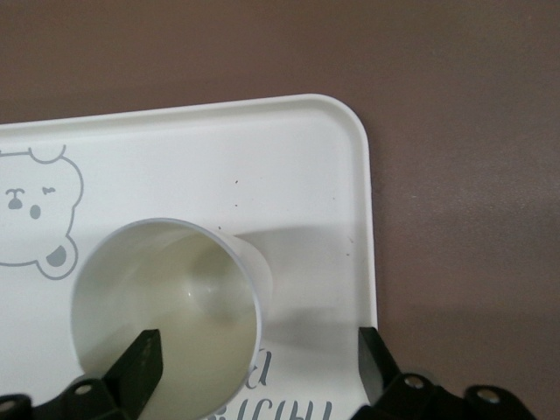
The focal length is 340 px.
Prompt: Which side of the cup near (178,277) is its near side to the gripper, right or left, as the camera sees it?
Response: Right.

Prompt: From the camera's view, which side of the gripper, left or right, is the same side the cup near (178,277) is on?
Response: Left.

